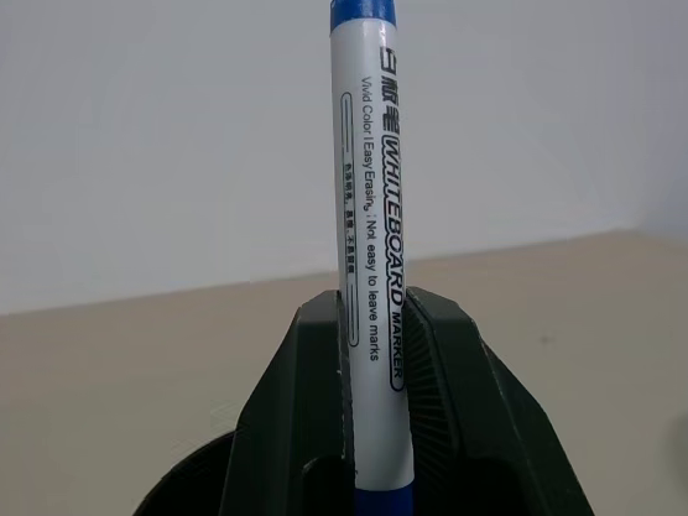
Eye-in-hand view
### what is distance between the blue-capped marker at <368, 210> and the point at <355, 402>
1.4 inches

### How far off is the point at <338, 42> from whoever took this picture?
3.8 inches

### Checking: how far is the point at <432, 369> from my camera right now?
2.7 inches

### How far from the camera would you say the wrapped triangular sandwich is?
not in the image

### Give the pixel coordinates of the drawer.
not in view

